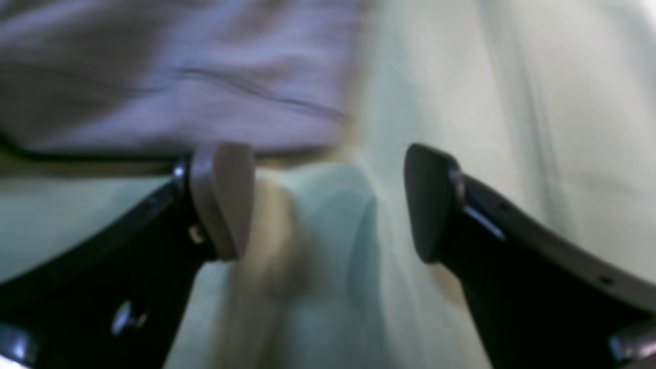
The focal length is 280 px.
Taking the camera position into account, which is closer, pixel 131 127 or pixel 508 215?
pixel 508 215

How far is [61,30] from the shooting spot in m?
0.119

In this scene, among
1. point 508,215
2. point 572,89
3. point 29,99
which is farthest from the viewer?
point 572,89

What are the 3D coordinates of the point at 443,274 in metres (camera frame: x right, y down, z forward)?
(0.054, 0.042, 0.132)

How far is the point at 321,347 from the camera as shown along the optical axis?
4.62 inches

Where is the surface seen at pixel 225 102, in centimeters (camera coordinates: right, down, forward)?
(-5.1, -4.1, 13.9)

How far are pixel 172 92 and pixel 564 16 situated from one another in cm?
27.0

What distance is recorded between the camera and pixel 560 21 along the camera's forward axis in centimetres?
20.1

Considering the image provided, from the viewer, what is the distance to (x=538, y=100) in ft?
0.568

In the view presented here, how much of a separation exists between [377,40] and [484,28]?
7.9 cm

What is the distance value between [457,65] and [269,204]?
0.472 feet

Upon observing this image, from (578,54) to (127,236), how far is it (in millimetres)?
271

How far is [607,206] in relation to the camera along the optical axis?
0.153 metres

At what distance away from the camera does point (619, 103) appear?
0.177m

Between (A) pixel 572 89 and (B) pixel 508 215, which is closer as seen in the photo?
(B) pixel 508 215

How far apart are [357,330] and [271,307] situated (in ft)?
0.126

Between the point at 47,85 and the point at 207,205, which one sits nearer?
the point at 207,205

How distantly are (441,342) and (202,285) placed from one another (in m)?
0.106

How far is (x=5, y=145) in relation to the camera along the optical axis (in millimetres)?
128

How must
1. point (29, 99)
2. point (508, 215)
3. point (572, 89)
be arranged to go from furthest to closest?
point (572, 89) → point (29, 99) → point (508, 215)

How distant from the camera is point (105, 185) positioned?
13.0cm

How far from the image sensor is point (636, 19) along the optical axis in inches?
8.05

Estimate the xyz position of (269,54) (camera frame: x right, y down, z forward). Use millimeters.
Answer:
(-32, -70, 151)
